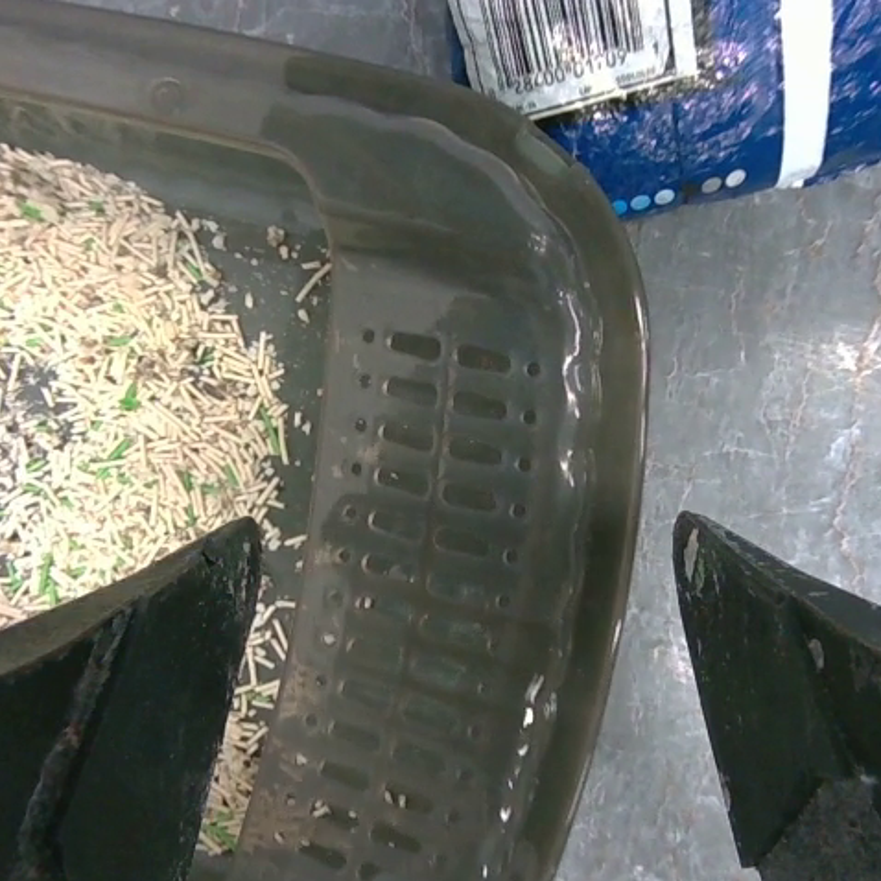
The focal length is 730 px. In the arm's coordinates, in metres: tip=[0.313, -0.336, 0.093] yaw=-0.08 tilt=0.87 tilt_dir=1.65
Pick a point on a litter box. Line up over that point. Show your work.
Litter box: pixel (461, 493)
Going straight down, the gripper lands at: (471, 533)
Error right in the image ≈ -0.002 m
Error up in the image ≈ 0.009 m
Image right, in the arm's axes = (cos(yaw), sin(yaw)) = (cos(-0.08), sin(-0.08)) = (0.997, -0.080)
Image up, in the arm's axes = (-sin(yaw), cos(yaw)) = (0.080, 0.997)
Move = error right · image right + error up · image up = -0.002 · (0.997, -0.080) + 0.009 · (0.080, 0.997) = (-0.001, 0.009) m
Goal = tip + move = (0.313, -0.336) + (-0.001, 0.009) = (0.312, -0.327) m
Length of the move = √((-0.001)² + 0.009²) = 0.009 m
Lined up already (within 0.02 m)? 0.009 < 0.02, so yes
